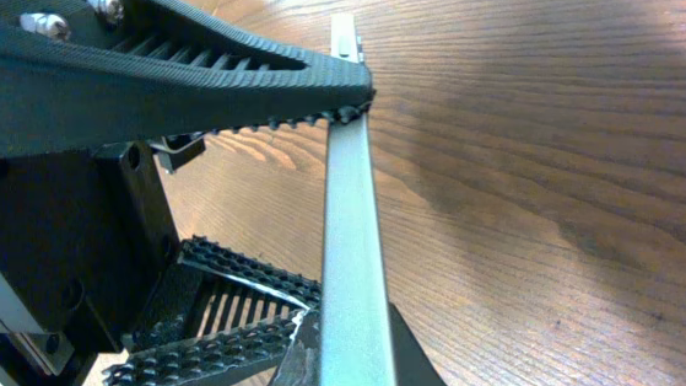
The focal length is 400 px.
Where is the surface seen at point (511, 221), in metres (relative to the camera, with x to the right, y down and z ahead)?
(0.092, 0.016, 0.219)

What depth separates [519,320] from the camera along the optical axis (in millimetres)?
197

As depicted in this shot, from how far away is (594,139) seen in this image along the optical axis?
206 mm

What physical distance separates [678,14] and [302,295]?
0.230 metres

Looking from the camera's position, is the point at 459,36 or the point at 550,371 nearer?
the point at 550,371

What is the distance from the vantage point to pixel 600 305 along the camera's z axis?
6.95 inches

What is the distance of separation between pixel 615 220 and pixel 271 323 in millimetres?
162

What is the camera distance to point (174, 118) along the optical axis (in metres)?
0.074

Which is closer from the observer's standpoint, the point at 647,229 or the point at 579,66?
the point at 647,229

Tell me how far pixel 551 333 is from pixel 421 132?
15.7 cm

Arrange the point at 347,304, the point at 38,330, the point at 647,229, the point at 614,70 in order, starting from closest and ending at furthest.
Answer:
the point at 347,304
the point at 38,330
the point at 647,229
the point at 614,70

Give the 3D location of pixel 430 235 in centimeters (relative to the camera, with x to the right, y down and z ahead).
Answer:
(5.5, 2.7, 25.1)

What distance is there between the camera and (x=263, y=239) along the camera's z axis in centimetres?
37.4

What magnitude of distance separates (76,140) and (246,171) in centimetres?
38.7

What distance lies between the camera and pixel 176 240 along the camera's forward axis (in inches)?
6.45

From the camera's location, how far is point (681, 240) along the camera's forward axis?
16.6cm

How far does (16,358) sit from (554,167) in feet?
0.779

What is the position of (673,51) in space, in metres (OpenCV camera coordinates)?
(0.162, -0.070, 0.197)

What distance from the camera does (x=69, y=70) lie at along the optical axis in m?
0.063

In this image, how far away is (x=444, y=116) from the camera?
281mm

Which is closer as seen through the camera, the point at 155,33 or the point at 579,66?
the point at 155,33

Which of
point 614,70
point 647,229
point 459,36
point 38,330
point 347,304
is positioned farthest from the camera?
point 459,36
